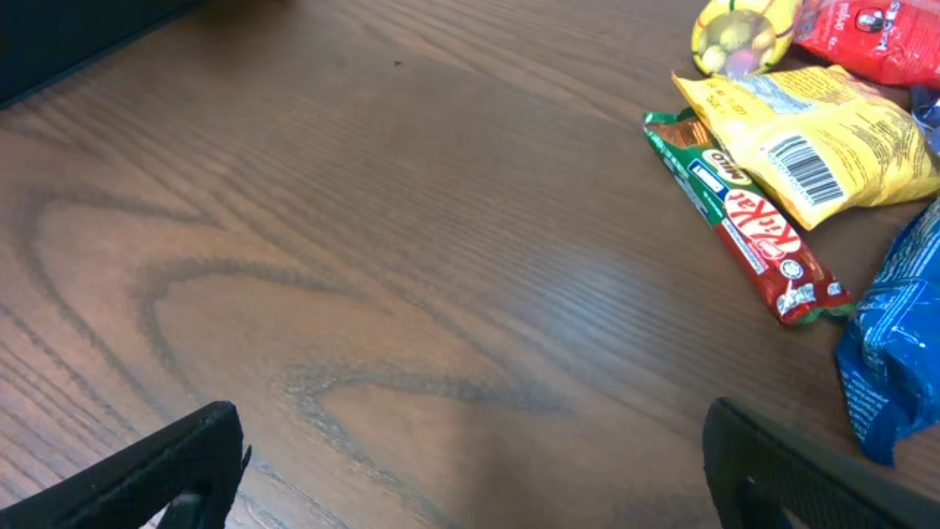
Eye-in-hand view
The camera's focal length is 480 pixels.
From the tips of the fingers, how far forward along the approach axis is the blue packet at 889,346?
A: 12.1 centimetres
B: 7.3 centimetres
Answer: B
how far ahead along the gripper direction is the yellow packet at 808,127
A: 16.6 centimetres
B: 27.9 centimetres
Answer: A
The yellow packet at 808,127 relative to the end effector axis, up/down, as seen from the wrist camera?
A: 3.6 centimetres down
B: 3.6 centimetres up
Answer: B
